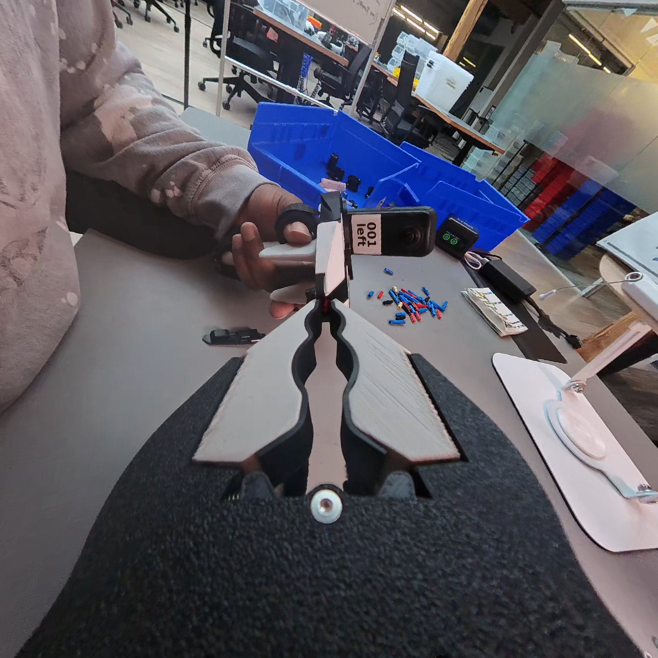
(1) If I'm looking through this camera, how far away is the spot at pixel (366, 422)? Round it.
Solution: about 7 cm
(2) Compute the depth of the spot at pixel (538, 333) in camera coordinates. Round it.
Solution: about 51 cm
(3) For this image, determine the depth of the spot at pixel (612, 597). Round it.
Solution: about 23 cm
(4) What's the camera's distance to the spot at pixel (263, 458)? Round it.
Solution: about 6 cm
